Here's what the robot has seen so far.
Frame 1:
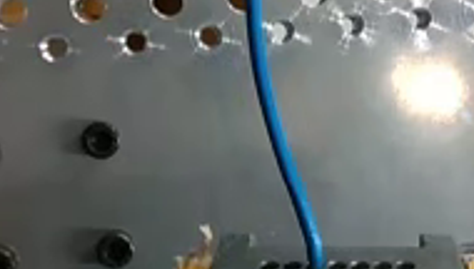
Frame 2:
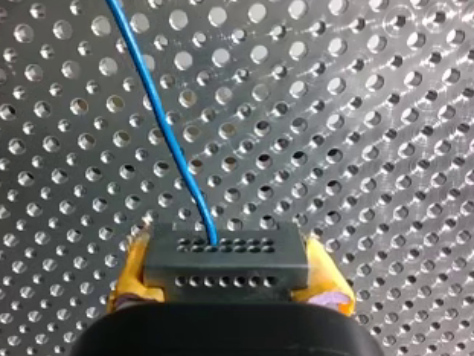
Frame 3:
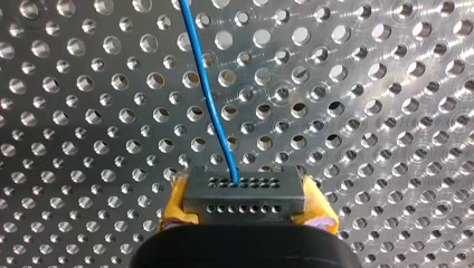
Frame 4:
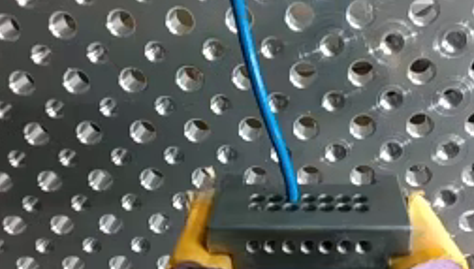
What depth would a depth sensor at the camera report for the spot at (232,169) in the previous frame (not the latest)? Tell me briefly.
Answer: Approximately 4.9 inches.
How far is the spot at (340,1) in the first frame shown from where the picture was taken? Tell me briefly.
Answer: Somewhere near 8.3 inches.
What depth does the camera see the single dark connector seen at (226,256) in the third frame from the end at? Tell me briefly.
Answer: 4.6 inches or so.
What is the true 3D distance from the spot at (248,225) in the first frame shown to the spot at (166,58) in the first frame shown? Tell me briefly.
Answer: 2.0 inches
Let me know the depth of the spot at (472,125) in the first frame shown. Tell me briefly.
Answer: I'd estimate 8.6 inches.
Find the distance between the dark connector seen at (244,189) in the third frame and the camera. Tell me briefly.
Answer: 4.6 inches from the camera.
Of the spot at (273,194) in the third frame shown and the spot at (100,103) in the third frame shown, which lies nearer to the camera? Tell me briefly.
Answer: I'd say the spot at (273,194) in the third frame shown.
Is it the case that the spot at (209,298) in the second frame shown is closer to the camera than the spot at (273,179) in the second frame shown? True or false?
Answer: true
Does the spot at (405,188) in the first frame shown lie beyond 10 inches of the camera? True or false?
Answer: false
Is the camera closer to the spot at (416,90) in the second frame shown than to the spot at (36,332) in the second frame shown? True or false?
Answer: true
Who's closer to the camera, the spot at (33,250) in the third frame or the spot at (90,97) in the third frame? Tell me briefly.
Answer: the spot at (90,97) in the third frame
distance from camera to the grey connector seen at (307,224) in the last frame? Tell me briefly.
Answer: It's roughly 4.4 inches from the lens.
